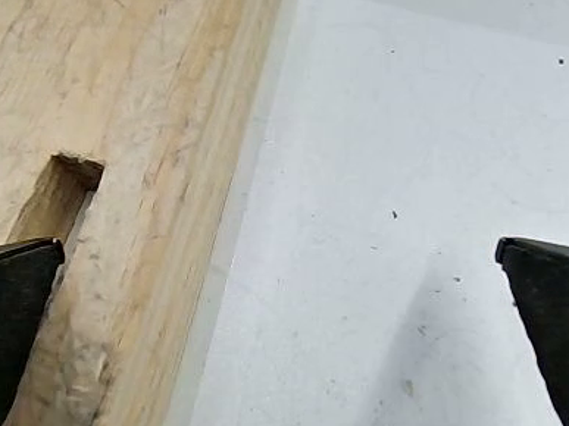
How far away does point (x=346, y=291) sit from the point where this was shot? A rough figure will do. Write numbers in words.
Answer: eleven centimetres
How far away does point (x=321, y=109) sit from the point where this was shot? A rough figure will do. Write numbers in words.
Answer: thirteen centimetres
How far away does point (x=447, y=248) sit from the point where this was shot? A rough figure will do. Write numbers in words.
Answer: eleven centimetres
